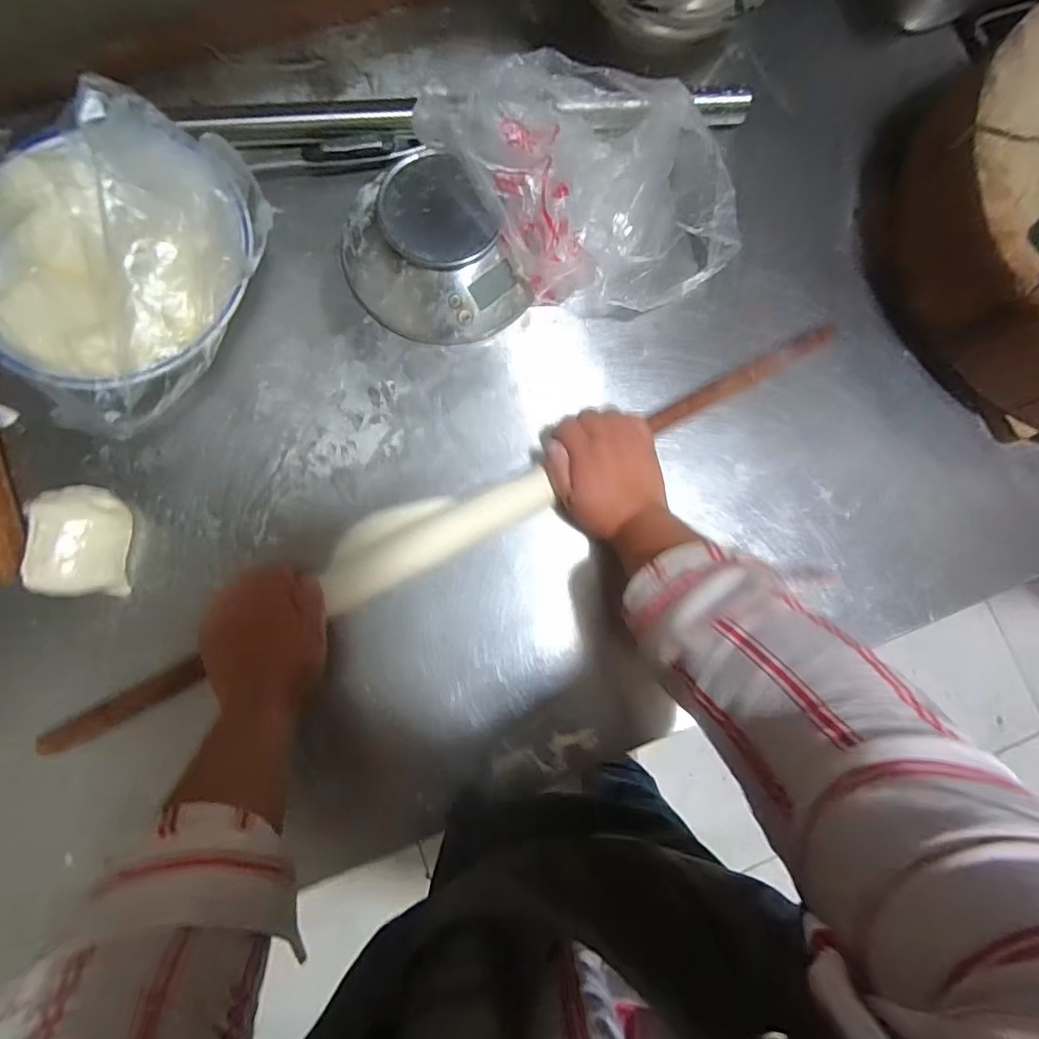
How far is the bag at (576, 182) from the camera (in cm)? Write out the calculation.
Edge pixels: (422, 141), (717, 143)
Physical size ≈ 27.6 cm
Apparent size = sqrt((717 - 422)^2 + (143 - 141)^2) = 295 px
Focal length ≈ 520 px
Distance = focal length * physical size / apparent size = 520 * 27.6 / 295 = 48.7 cm
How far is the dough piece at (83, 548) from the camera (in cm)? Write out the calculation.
Edge pixels: (25, 541), (132, 541)
Physical size ≈ 9.1 cm
Apparent size = 132 - 25 = 107 px
Distance = focal length * physical size / apparent size = 520 * 9.1 / 107 = 44.2 cm
